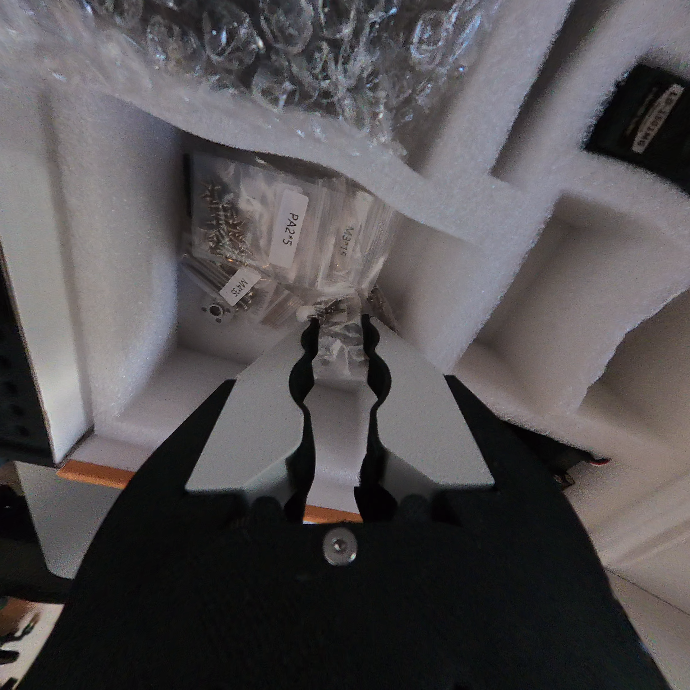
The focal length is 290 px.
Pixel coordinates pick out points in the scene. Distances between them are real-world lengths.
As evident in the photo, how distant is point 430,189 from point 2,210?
11.1 cm

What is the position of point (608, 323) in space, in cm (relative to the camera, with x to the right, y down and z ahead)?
(9.6, -0.8, 10.5)

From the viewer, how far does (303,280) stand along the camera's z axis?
0.143 m

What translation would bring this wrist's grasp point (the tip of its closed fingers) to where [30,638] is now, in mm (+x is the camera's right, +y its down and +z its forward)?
(-2235, 2099, 1902)

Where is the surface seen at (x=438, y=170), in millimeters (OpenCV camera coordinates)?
(26, -48, 80)

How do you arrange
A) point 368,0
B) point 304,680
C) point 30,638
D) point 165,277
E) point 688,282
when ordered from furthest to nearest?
point 30,638 → point 165,277 → point 688,282 → point 368,0 → point 304,680

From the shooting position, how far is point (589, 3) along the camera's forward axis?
0.067 meters

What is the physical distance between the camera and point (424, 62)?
0.228ft

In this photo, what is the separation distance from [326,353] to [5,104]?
5.39 inches

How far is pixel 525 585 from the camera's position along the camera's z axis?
45mm

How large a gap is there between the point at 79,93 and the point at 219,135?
0.032m

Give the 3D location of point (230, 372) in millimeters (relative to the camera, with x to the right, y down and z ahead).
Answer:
(-69, 17, 174)

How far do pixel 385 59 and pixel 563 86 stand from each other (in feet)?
0.147

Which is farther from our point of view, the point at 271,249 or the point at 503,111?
the point at 271,249

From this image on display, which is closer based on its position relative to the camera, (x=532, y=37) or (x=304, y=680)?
(x=304, y=680)

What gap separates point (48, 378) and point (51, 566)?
440mm

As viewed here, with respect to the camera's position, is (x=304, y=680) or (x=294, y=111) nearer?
(x=304, y=680)

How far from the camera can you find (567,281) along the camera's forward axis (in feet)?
0.415

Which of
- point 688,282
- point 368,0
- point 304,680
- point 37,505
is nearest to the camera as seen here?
point 304,680

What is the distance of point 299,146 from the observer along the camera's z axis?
7.8cm

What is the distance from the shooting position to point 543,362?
130mm

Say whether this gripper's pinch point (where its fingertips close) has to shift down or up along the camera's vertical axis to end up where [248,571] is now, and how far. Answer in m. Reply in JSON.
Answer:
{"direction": "down", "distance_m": 0.050}

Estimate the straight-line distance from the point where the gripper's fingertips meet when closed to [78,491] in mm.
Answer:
311

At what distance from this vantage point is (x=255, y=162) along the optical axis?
0.116 meters

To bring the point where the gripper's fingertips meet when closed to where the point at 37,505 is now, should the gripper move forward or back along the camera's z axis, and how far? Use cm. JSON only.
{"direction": "forward", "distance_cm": 12.8}

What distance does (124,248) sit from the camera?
0.100m

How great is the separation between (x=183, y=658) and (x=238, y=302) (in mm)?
144
